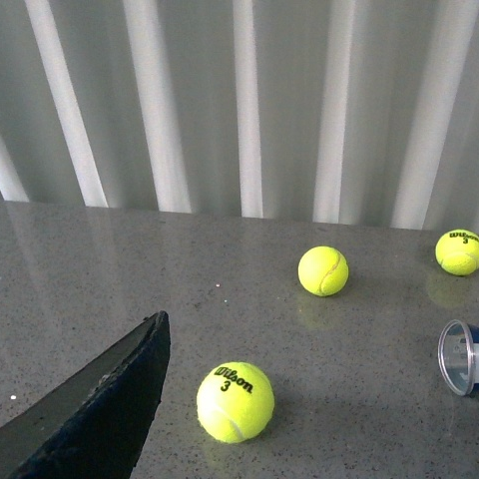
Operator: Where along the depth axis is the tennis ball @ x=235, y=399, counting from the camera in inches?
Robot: 13.0 inches
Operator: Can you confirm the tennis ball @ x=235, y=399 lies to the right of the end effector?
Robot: no
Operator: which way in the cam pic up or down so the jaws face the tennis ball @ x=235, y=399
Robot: down
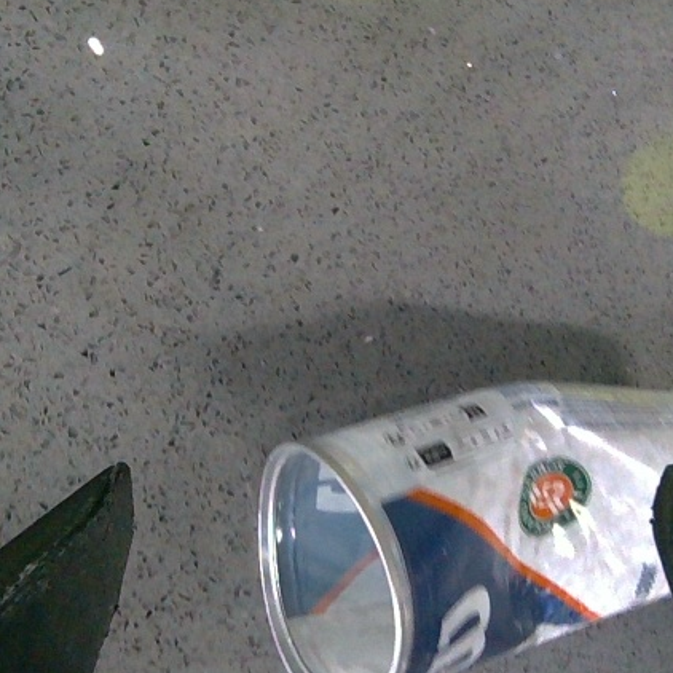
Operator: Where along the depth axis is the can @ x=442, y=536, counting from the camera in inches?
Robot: 6.6 inches
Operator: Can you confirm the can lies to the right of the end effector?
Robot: yes
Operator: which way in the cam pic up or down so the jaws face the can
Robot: down
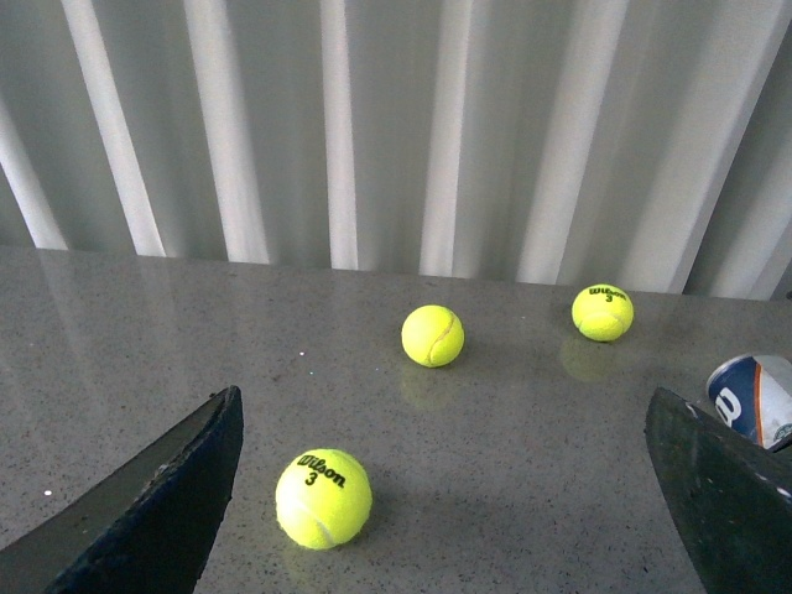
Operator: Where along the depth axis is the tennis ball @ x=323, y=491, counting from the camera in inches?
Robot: 13.0 inches
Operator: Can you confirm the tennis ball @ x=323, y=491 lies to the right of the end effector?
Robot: no
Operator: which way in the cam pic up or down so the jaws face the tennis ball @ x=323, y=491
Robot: down
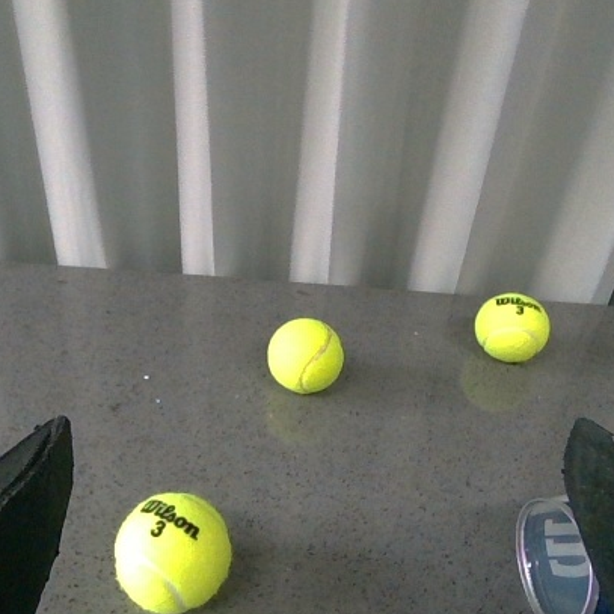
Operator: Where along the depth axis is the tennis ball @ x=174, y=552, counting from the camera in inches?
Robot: 13.0 inches
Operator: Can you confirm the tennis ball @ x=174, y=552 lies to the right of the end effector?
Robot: no
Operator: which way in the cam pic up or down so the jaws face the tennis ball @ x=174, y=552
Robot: down
